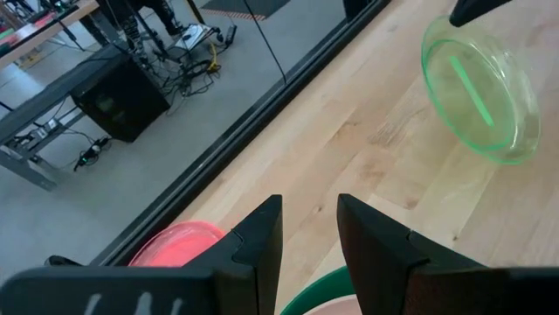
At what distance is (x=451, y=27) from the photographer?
11.89 inches

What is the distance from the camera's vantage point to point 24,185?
7.950 feet

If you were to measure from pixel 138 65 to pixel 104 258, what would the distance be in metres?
1.374

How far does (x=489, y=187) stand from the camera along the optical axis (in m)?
0.284

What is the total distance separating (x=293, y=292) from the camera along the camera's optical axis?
282mm

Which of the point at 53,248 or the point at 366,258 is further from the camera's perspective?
the point at 53,248

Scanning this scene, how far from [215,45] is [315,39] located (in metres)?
1.103

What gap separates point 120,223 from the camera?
1.742 meters

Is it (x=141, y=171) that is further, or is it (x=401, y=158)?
(x=141, y=171)

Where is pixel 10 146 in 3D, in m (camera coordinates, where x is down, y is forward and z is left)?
(-0.106, 2.156, 2.085)

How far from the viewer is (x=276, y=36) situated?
2.579 m

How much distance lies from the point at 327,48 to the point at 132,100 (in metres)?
2.076

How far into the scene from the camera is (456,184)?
0.978 ft

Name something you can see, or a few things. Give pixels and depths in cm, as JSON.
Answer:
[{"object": "black frame rail", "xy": [262, 114], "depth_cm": 45.9}]

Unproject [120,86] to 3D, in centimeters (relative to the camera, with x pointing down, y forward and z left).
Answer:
(-54.4, 206.4, 118.9)

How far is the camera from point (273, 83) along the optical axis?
215.2 cm

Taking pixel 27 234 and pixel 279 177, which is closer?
pixel 279 177

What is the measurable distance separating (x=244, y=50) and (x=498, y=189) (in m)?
2.662
